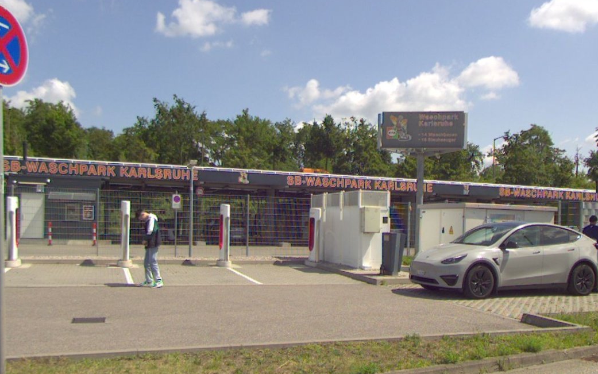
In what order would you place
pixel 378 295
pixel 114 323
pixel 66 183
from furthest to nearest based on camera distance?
pixel 66 183 > pixel 378 295 > pixel 114 323

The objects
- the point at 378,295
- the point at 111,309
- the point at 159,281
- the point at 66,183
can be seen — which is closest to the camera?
the point at 111,309

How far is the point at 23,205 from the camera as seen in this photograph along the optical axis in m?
27.5

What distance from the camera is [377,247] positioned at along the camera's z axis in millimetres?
16926

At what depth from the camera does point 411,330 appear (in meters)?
6.97

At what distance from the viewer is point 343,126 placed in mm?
74157

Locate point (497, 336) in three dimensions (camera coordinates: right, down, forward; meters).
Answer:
(2.58, 1.86, 7.22)

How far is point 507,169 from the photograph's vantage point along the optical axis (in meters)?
68.3

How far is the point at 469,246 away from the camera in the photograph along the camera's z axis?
39.1ft

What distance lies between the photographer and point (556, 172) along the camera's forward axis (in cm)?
7367

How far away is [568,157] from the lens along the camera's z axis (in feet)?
243

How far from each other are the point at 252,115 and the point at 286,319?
73512 mm

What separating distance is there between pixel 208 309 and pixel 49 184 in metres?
21.5

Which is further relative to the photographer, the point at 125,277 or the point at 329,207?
the point at 329,207

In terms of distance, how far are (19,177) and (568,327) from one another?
26.4 m

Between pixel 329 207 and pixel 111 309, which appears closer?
pixel 111 309

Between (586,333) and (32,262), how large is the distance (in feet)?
45.6

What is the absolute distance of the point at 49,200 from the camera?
2791 centimetres

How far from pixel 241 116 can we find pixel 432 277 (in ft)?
225

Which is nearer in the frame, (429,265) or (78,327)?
(78,327)

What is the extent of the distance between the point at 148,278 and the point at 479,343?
26.6 ft

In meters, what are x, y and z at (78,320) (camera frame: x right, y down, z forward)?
(-3.34, 1.94, 8.46)

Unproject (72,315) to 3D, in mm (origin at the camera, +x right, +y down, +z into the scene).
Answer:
(-3600, 1963, 8905)
